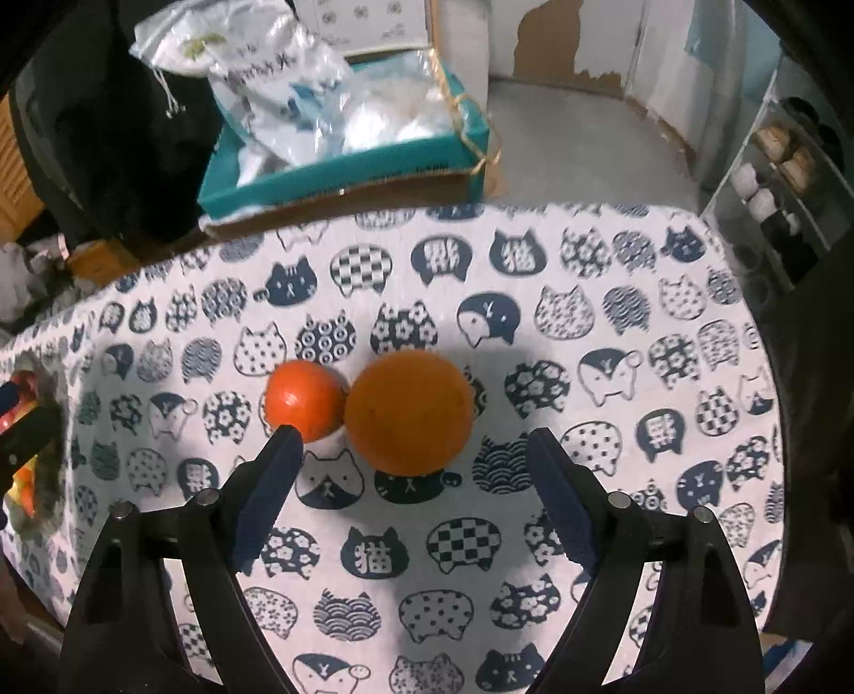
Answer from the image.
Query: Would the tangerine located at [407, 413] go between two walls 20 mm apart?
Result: nope
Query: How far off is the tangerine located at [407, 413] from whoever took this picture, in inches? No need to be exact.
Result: 5
